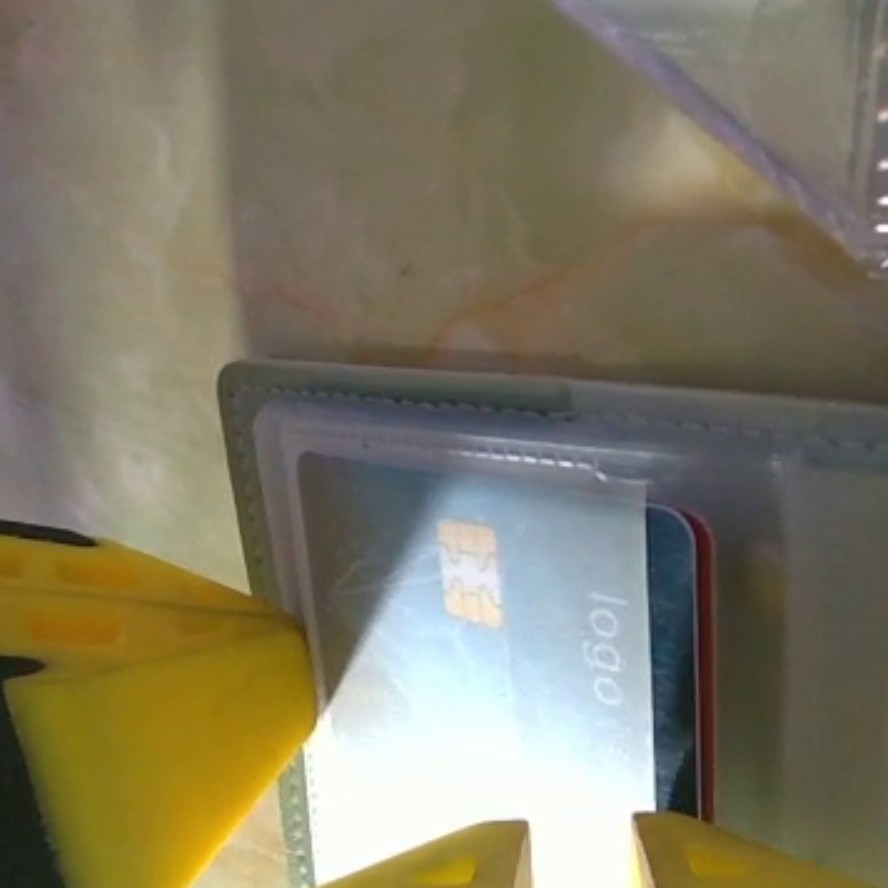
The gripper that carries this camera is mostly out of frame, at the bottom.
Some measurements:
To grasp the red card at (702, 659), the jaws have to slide right.
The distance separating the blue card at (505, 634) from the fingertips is 24 mm.
